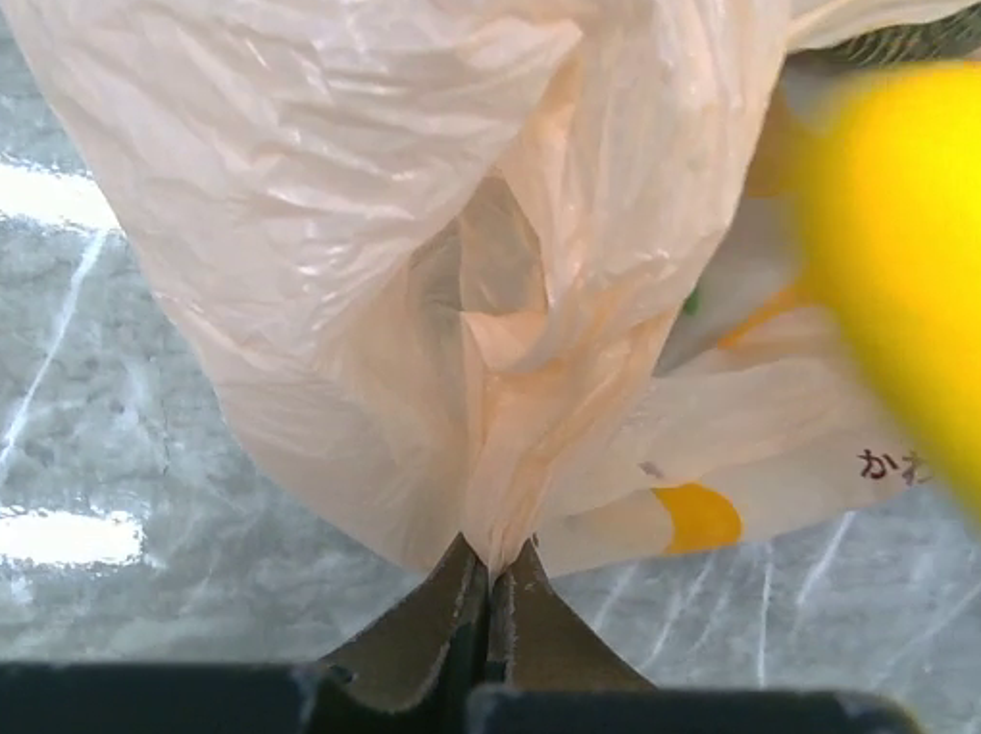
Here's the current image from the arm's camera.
the yellow lemon offset from gripper (L/R)	Right: 60 mm
depth to the yellow lemon	90 mm
